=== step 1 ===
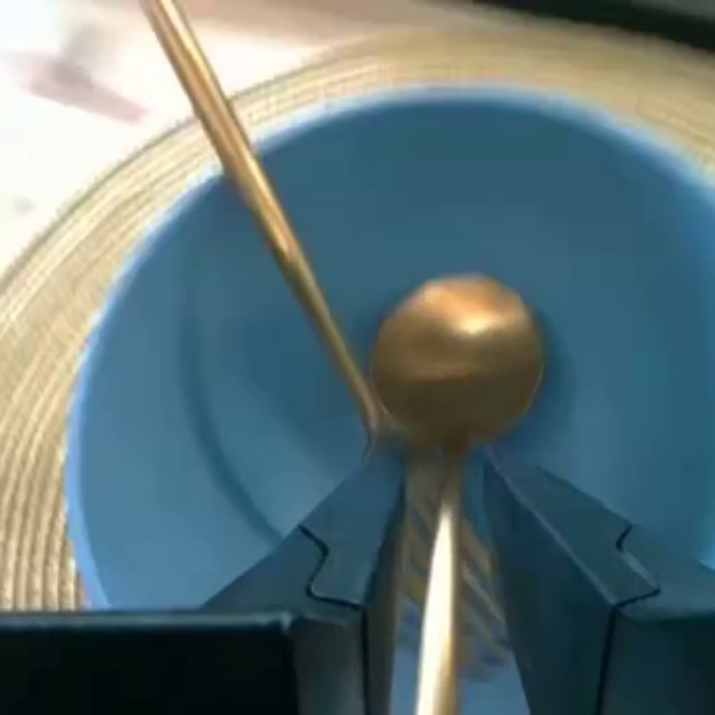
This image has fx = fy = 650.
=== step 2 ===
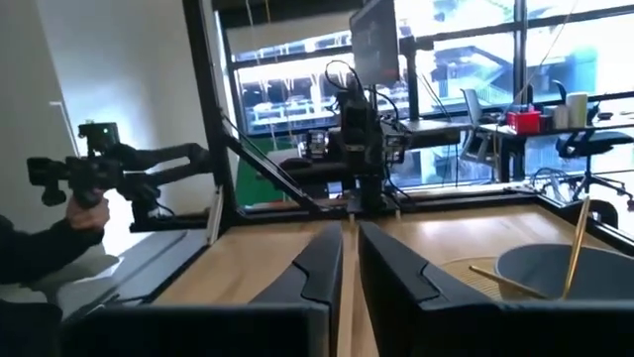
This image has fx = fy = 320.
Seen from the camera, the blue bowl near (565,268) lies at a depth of 37.3 centimetres.
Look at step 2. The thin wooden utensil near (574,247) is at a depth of 37.5 centimetres.
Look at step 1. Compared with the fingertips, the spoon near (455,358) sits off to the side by 0.6 centimetres right.
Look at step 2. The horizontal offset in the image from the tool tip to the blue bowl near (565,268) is 27.2 centimetres right.
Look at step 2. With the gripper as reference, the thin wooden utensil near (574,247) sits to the right.
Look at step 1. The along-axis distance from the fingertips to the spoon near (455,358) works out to 6.2 centimetres.
